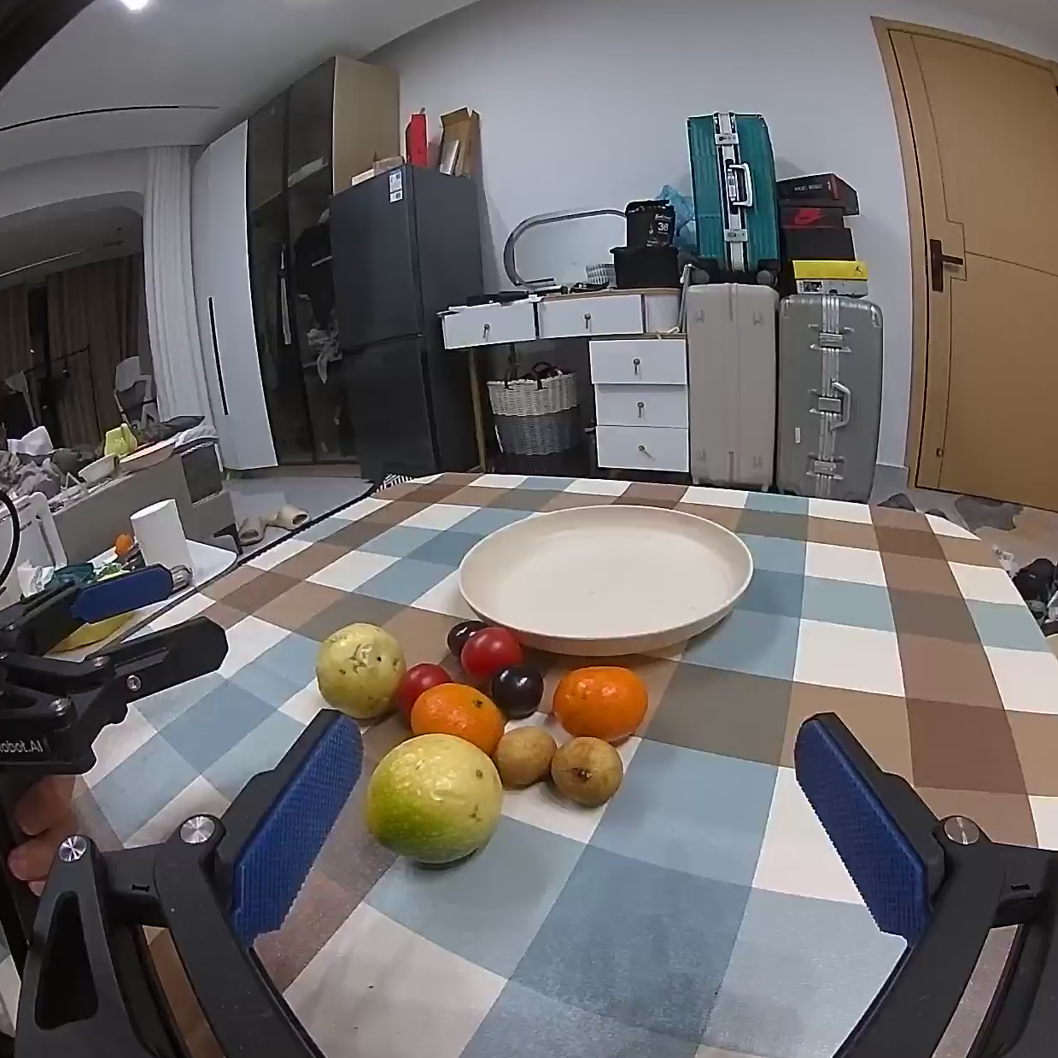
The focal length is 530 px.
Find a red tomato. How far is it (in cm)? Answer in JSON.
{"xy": [490, 648], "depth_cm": 30.3}
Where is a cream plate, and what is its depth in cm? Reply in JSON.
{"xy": [608, 579], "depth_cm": 42.1}
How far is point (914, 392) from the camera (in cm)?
222.4
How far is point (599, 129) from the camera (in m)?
2.053
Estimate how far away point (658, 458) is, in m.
2.161
